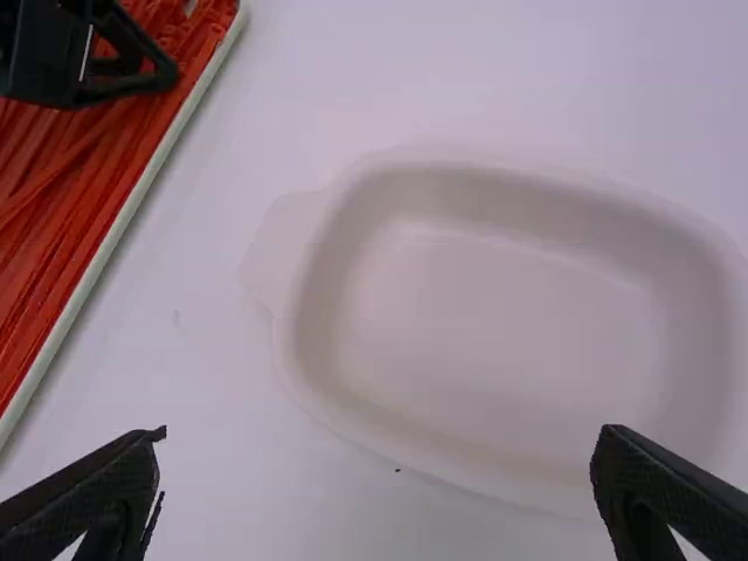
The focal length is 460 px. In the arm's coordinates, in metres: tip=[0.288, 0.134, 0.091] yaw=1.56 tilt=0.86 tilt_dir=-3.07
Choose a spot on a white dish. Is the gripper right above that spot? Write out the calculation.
White dish: at (317, 293)
Going straight down, the gripper lands at: (400, 466)
Offset right in the image ≈ -0.038 m
Offset up in the image ≈ 0.078 m
Image right, in the arm's axes = (cos(yaw), sin(yaw)) = (cos(1.56), sin(1.56)) = (0.011, 1.000)
Image up, in the arm's axes = (-sin(yaw), cos(yaw)) = (-1.000, 0.011)
Move = offset right · image right + offset up · image up = -0.038 · (0.011, 1.000) + 0.078 · (-1.000, 0.011) = (-0.078, -0.037) m
Target = tip + move = (0.288, 0.134) + (-0.078, -0.037) = (0.210, 0.097) m
Distance to move = √((-0.078)² + (-0.037)²) = 0.086 m
Lined up (within 0.02 m)? 0.086 ≥ 0.02, so no
